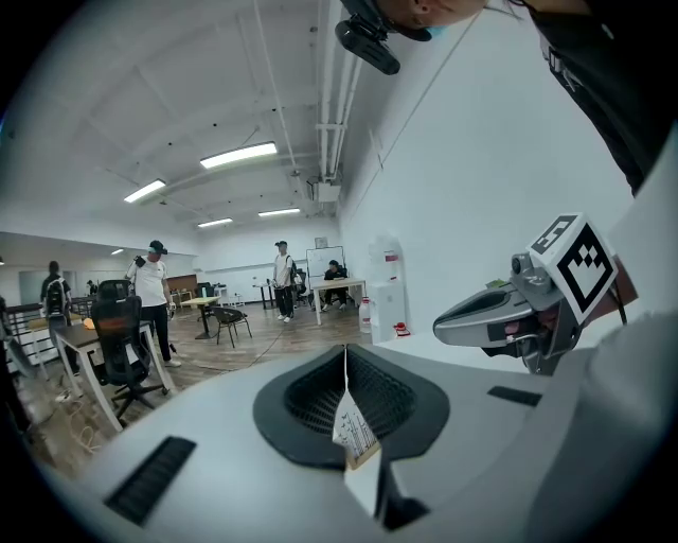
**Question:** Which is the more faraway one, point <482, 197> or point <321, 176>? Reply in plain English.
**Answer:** Of point <482, 197> and point <321, 176>, the one with the larger depth is point <321, 176>.

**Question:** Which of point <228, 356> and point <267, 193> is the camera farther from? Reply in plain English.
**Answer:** Checking point <228, 356> against point <267, 193>, the farther from the camera turns out to be point <267, 193>.

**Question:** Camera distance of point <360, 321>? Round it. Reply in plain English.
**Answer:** Point <360, 321> has a depth from the camera of 2.3 meters.

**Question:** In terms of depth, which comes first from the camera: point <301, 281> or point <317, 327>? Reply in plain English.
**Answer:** Of point <301, 281> and point <317, 327>, the camera is closer to point <317, 327>.

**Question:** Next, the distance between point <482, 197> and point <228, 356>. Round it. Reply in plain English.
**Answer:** The straight-line distance between point <482, 197> and point <228, 356> is 3.0 meters.

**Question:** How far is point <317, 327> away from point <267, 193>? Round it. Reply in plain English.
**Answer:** Going straight from point <317, 327> to point <267, 193> covers 3.6 meters.

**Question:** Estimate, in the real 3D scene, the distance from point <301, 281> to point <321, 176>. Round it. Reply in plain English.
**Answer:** The straight-line distance between point <301, 281> and point <321, 176> is 2.9 meters.

